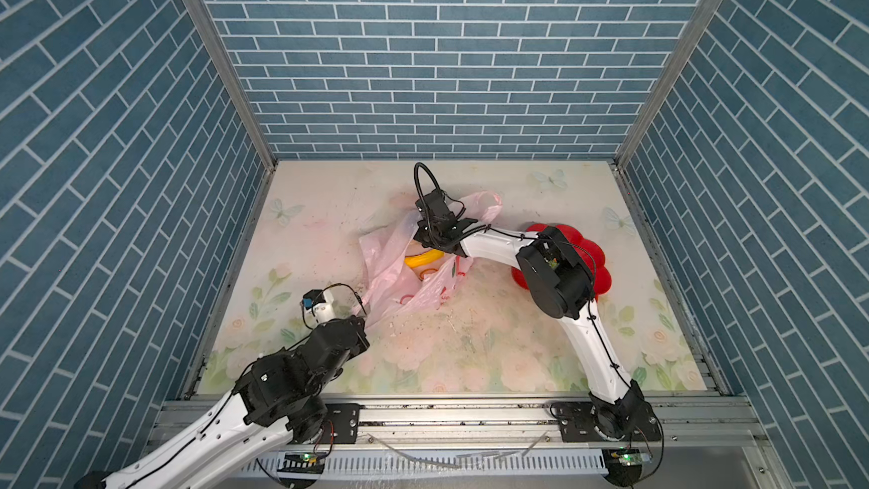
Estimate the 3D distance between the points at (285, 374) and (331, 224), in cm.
55.4
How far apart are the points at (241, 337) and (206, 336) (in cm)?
12.3
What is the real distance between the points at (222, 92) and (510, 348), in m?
0.995
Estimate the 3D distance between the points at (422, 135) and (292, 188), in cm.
44.7
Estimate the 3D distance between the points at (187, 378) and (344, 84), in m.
0.826
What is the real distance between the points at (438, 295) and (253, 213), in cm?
68.7
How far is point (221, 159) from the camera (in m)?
0.995
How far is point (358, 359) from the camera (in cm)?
83.5
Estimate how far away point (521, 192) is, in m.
1.152
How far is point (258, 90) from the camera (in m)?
1.064
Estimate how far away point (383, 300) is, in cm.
83.9
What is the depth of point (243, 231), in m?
1.113
